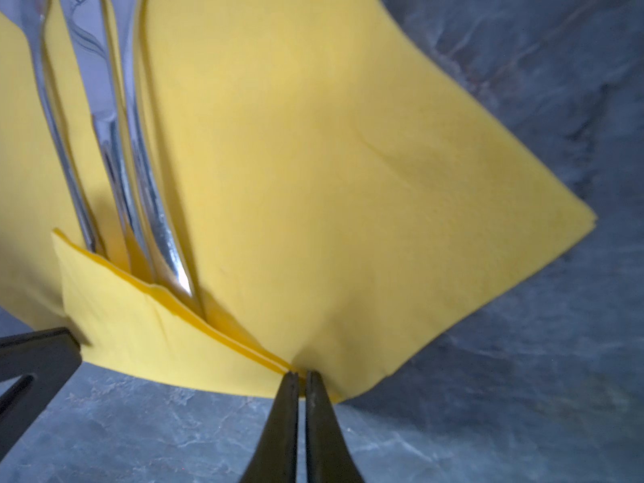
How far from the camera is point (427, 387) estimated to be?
0.088 meters

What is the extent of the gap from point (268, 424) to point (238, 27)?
9.7cm

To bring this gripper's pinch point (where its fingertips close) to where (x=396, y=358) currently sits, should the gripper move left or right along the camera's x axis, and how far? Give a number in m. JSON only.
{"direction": "right", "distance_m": 0.031}

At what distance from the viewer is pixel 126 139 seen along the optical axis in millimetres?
85

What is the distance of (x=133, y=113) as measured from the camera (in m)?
0.080

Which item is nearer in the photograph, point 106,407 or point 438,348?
point 438,348

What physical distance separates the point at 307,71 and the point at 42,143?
10.7 centimetres

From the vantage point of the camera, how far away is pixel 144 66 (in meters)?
0.076

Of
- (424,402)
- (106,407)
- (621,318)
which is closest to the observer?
(621,318)

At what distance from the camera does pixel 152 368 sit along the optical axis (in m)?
0.111

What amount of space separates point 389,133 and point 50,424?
25.4cm

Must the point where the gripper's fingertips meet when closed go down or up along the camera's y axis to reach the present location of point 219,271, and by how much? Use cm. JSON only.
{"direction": "up", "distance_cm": 3.8}

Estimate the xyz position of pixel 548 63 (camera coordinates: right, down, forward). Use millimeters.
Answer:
(46, -34, 58)

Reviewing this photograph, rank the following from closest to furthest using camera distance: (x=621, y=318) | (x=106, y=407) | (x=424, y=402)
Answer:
(x=621, y=318) < (x=424, y=402) < (x=106, y=407)

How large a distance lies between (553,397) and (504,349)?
0.058 ft

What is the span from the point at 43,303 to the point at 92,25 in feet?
0.394

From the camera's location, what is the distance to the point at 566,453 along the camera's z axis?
0.273 ft

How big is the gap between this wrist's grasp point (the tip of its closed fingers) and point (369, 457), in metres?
0.037

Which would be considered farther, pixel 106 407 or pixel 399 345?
pixel 106 407

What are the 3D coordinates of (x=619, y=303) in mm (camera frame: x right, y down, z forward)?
(68, 13, 69)

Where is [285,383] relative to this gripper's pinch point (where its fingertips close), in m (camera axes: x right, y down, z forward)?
(-0.003, -0.005, -0.008)

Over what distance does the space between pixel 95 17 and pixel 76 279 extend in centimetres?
8.9

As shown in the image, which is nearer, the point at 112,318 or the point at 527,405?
the point at 527,405

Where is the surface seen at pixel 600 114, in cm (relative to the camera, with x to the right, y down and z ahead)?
(5.6, -2.4, 5.9)

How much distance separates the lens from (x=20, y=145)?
0.321 ft

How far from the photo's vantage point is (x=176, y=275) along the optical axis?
0.306 ft

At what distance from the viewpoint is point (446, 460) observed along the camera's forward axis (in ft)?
0.309
